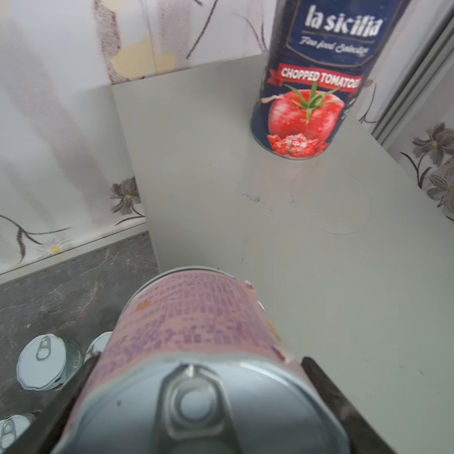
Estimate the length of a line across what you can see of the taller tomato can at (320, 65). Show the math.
True size ≈ 6.4 cm
Endpoints: (271, 38), (361, 87)
Size in the image = √((361 − 271)² + (87 − 38)²) = 102 px
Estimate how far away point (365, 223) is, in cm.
18.3
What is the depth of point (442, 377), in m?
0.137
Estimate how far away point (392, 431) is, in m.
0.126
